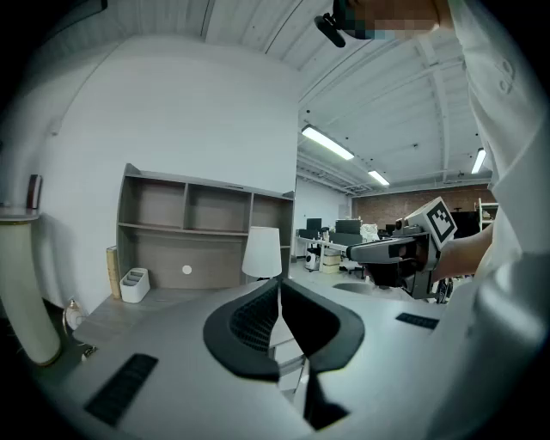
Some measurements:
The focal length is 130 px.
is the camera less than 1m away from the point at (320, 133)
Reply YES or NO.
NO
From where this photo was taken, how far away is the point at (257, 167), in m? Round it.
0.8m
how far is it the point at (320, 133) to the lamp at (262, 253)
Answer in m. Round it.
2.2m
